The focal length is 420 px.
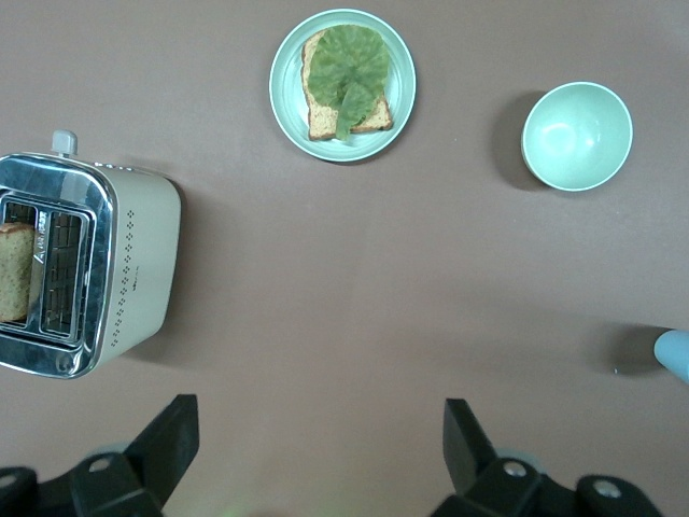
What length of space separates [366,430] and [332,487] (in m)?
0.115

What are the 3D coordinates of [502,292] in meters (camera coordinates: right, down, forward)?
(0.226, 0.043, 0.610)

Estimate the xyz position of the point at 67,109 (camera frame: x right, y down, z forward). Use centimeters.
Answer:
(-41.6, -22.8, 61.3)

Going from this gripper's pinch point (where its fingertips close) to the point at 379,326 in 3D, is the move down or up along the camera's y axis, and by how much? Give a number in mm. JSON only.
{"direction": "down", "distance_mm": 33}

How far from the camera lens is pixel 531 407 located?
0.631m

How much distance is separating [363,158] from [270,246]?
0.186 metres

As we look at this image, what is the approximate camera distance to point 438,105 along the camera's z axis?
1.906 feet

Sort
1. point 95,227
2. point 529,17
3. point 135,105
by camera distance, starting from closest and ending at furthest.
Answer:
point 95,227 → point 529,17 → point 135,105

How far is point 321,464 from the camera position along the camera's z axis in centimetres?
66.5

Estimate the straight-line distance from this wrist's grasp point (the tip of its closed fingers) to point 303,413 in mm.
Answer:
524

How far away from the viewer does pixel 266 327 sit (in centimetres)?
64.0

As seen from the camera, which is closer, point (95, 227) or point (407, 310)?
point (95, 227)

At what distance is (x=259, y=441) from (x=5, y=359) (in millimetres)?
361

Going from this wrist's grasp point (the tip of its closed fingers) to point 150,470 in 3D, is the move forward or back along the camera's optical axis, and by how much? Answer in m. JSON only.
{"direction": "back", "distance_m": 0.048}

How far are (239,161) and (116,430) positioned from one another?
18.99 inches

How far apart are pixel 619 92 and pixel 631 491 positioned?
629 mm

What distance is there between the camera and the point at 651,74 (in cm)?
55.9

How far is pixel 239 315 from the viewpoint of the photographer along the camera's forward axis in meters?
0.640

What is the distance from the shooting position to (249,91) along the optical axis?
1.948 feet

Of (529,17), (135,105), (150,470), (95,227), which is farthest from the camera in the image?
(135,105)

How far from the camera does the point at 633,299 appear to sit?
0.600 meters

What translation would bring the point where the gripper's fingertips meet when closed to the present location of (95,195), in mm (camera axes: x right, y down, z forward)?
(-263, -135, 283)

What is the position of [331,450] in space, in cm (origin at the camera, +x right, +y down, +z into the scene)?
(-2.7, 29.8, 66.0)

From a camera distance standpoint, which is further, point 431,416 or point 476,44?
point 431,416

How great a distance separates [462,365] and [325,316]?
0.219 metres

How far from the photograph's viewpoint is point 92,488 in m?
0.098

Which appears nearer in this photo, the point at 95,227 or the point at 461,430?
the point at 461,430
